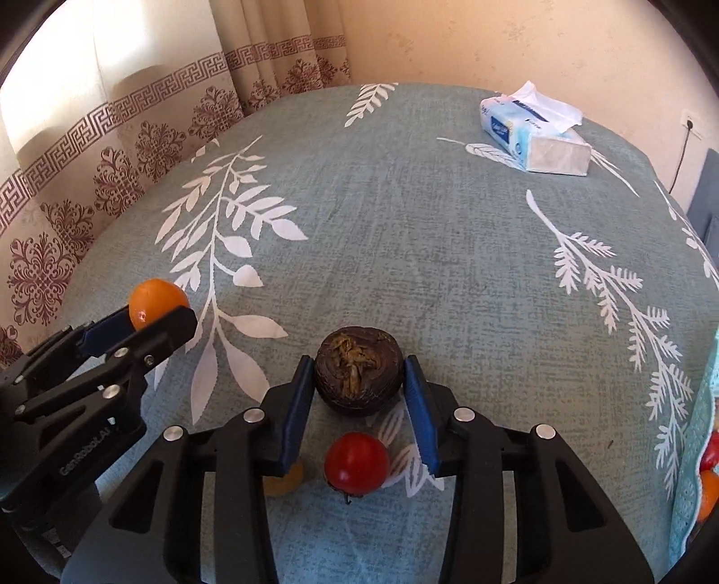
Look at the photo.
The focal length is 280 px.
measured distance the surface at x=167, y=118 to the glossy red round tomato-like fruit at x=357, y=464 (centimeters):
60.7
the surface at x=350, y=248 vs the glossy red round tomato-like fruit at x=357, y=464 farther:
surface at x=350, y=248
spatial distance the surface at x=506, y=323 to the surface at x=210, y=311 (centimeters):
18.6
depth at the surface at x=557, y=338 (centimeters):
12.3
